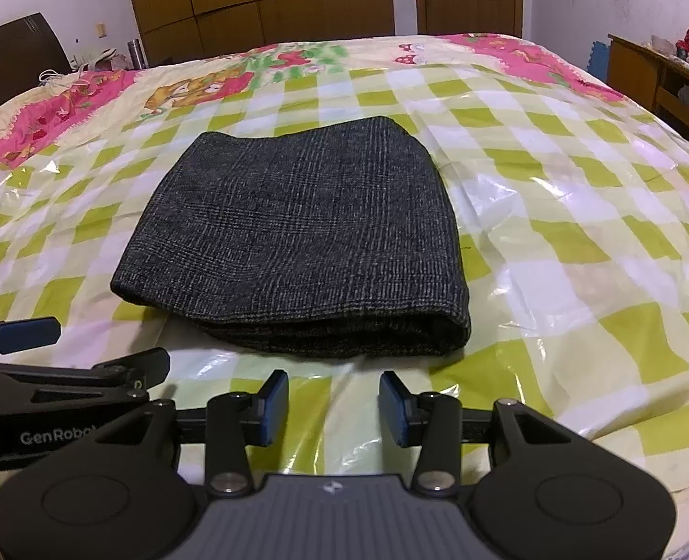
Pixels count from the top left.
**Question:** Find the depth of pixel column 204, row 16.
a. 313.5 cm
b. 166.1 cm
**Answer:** b

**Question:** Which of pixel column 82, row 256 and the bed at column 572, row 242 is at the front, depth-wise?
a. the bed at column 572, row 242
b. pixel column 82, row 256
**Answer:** a

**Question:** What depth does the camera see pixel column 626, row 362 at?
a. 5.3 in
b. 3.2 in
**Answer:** a

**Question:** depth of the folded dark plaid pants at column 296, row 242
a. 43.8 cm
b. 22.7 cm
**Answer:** b

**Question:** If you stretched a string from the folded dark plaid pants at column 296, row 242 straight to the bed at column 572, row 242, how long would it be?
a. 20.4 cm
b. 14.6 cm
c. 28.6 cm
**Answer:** a

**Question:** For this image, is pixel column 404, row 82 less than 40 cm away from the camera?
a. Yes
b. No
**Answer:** b

